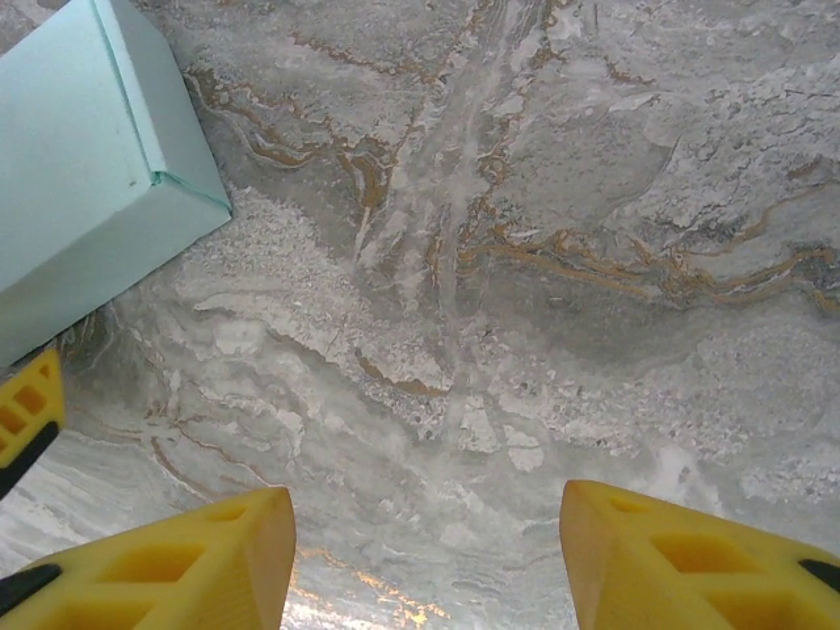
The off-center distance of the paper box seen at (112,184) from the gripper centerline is 4.6 inches left.
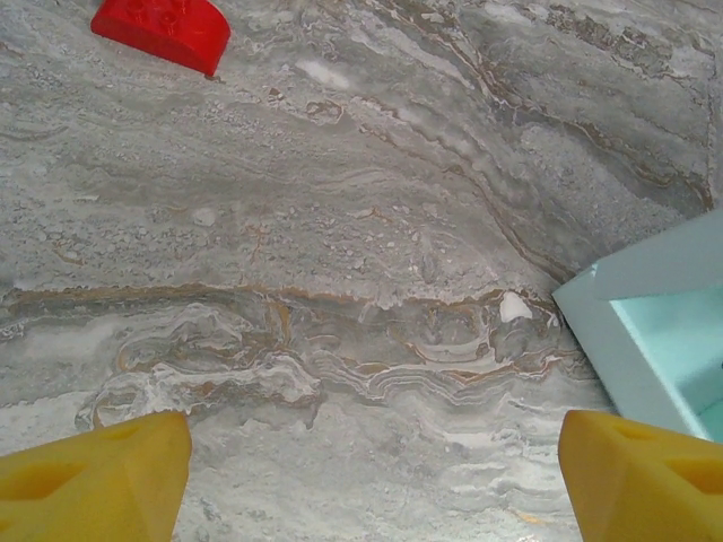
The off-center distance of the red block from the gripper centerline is 3.8 inches left.
